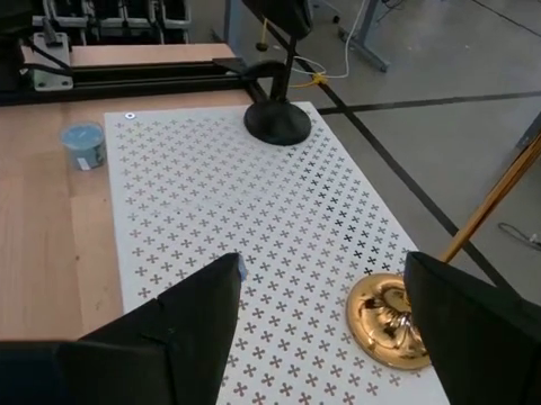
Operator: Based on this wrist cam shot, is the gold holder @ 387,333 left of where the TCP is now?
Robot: No
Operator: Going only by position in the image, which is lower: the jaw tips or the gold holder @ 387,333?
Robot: The gold holder @ 387,333 is lower in the image.
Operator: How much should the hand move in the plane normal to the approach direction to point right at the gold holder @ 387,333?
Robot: Move the gripper 5.0 cm to the right and 9.6 cm down.
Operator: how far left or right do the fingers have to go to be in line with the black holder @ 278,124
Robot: About 1.9 cm to the left.
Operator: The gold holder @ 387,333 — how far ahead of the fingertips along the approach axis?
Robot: Close to 8.5 cm.
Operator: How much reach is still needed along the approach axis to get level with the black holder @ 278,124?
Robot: Roughly 26.2 cm.
